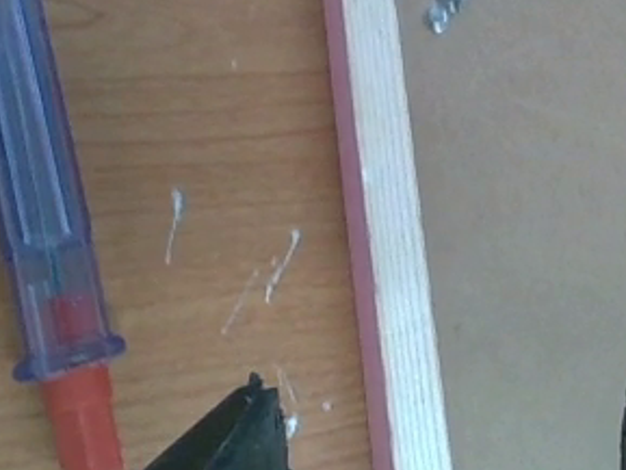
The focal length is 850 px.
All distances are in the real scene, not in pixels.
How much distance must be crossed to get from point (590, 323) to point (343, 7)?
0.12 m

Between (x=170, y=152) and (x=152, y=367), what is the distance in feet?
0.18

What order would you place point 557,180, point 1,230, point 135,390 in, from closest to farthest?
point 1,230 < point 135,390 < point 557,180

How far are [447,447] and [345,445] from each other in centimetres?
2.6

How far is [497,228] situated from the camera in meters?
0.24

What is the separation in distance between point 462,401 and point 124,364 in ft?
0.29

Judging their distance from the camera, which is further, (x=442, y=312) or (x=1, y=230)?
(x=442, y=312)

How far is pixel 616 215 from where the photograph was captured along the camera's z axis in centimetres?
25.3

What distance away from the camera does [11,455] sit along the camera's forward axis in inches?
8.41

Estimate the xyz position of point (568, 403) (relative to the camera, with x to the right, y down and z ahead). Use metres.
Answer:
(0.073, 0.048, 0.241)

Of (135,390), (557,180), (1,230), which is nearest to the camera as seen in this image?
(1,230)

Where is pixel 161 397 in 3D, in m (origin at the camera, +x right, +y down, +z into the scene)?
(-0.036, 0.039, 0.222)

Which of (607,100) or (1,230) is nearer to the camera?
(1,230)

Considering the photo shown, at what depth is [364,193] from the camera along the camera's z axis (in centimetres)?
22.3

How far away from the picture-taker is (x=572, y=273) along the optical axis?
24.7 centimetres

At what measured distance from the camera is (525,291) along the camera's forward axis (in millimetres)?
242

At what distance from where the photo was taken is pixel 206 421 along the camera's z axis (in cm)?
8.6

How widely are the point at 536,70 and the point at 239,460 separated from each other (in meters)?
0.20

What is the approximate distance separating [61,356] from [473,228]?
0.11 metres

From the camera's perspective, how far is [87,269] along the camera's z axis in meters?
0.20

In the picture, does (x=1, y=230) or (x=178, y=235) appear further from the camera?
(x=178, y=235)

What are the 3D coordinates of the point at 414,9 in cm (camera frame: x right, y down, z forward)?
(3.0, -6.7, 24.5)

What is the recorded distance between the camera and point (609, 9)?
26.1 cm
